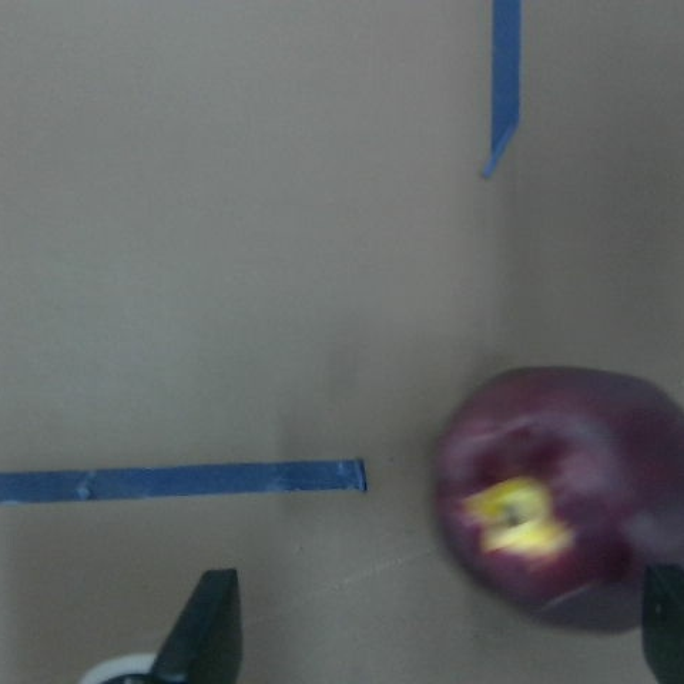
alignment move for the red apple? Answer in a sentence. Getting the TCP in line with the red apple takes 0.029m to the right and 0.001m up.
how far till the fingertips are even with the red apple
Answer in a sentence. The gripper's remaining advance to be level with the red apple is 0.033m.
